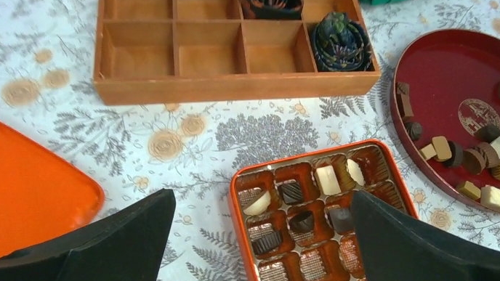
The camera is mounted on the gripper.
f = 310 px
(1) Pulling the cream cube @ (x=493, y=195) toward the side edge of the photo it's farthest from: right or left?
Solution: left
(2) If the cream cube @ (x=493, y=195) were moved across to the opposite side of the gripper, which way would it go in the image, left or right?
Solution: left
